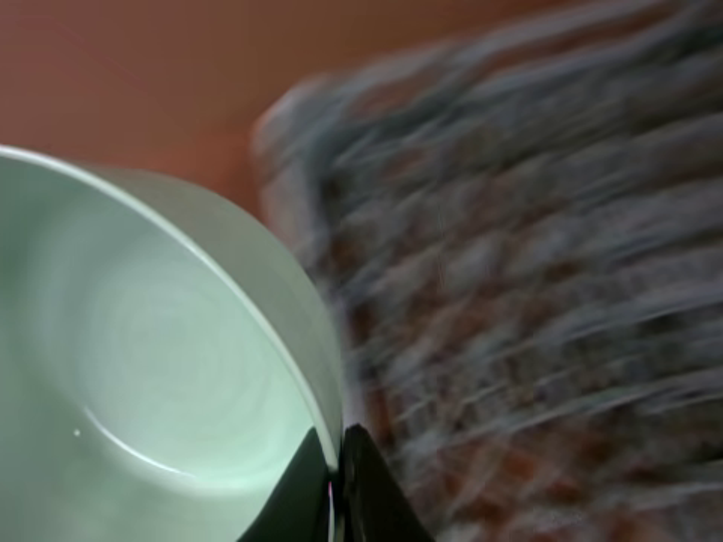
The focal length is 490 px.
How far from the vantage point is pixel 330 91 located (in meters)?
0.361

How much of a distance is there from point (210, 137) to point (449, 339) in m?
0.306

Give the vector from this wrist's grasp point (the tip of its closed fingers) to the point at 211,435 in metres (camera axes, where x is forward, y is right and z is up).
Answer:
(0.040, -0.037, -0.012)

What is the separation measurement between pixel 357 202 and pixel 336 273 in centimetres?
5.8

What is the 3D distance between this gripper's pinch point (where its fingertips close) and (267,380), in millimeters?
41

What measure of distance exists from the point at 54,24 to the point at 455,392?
413 mm

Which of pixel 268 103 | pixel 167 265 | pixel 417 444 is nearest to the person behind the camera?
pixel 167 265

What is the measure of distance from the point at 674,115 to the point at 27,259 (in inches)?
15.74

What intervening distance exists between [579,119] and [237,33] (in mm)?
285

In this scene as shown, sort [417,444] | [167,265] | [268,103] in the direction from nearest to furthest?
1. [167,265]
2. [417,444]
3. [268,103]

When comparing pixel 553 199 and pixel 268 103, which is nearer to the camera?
pixel 553 199

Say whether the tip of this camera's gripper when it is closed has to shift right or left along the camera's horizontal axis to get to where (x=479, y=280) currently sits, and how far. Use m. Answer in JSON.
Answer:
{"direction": "right", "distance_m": 0.092}

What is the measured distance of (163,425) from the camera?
0.134 metres

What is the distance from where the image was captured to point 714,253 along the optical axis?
1.147 ft

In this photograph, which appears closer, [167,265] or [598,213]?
[167,265]

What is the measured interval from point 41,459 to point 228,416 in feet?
0.164

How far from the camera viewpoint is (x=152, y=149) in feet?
1.634

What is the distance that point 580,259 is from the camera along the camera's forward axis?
360mm

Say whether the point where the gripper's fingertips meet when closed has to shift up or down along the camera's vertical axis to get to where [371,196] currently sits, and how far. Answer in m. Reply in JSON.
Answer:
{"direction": "up", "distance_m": 0.090}

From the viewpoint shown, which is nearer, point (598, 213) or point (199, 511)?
point (199, 511)

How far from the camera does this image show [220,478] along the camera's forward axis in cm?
13.6

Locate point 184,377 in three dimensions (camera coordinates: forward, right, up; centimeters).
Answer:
(13.1, -4.8, -2.9)

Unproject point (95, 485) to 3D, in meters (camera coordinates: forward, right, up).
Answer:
(0.128, -0.072, -0.058)

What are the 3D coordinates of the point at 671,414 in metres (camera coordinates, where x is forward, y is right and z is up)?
(0.329, 0.202, -0.094)

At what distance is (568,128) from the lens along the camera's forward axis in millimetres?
361

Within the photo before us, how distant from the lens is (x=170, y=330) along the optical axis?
0.128 m

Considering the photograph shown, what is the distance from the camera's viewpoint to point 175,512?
0.428 feet
